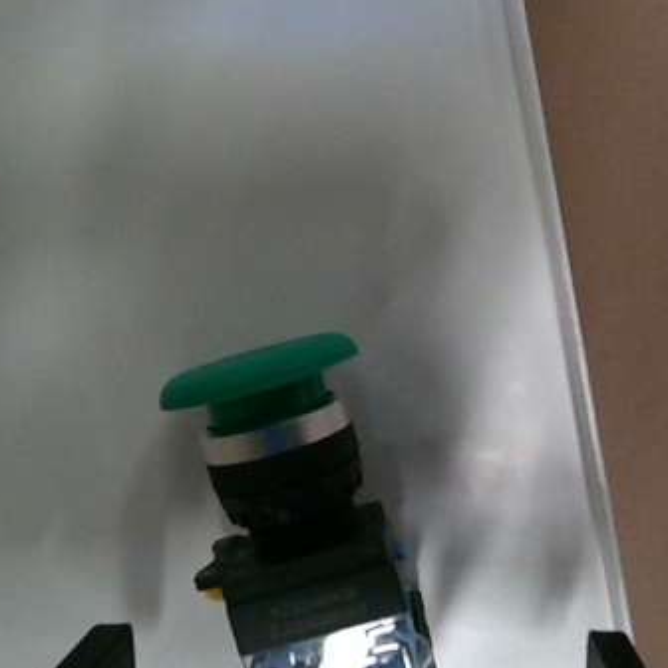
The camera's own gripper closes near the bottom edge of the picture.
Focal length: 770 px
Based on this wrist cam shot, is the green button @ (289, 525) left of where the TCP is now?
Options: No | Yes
Yes

